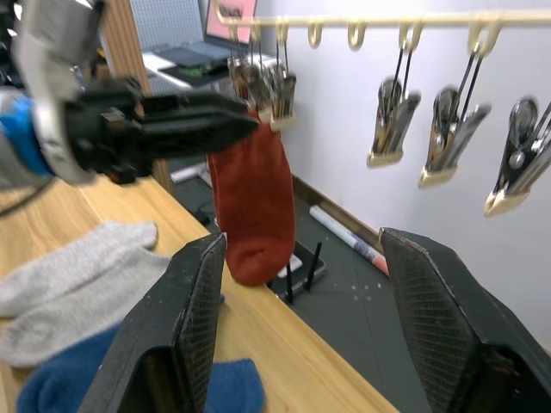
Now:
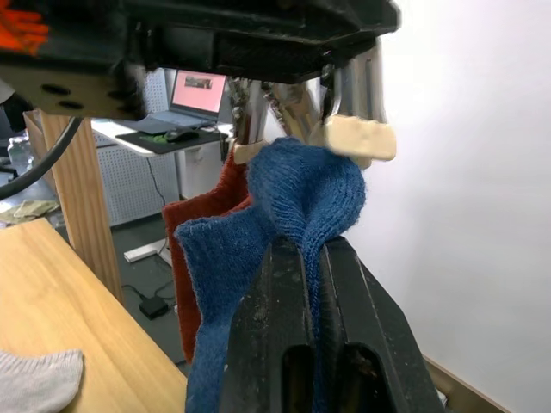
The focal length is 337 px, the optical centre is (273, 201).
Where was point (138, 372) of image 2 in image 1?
[188, 234]
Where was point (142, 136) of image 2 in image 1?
[180, 69]
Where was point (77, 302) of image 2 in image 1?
[148, 197]
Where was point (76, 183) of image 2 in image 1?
hidden
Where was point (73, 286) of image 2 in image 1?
[143, 187]
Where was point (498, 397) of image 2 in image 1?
hidden
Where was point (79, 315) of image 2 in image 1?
[150, 204]
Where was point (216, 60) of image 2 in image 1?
moved
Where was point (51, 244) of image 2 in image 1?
hidden
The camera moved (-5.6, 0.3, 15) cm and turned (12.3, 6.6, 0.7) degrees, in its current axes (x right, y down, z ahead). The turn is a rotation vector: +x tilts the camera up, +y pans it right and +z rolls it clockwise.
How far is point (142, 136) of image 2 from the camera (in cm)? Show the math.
Same point in image 1: (180, 69)
Lens distortion: small
Corrected for the turn = (180, 69) rotated by (-12.3, -6.6, -0.7) degrees = (142, 145)
Shift in y = 145 - 136 = 9 px, too small to triangulate
Depth by eye: about 105.1 cm
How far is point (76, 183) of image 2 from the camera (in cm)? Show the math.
Same point in image 1: hidden, so can't triangulate
Depth by eye: about 38.9 cm
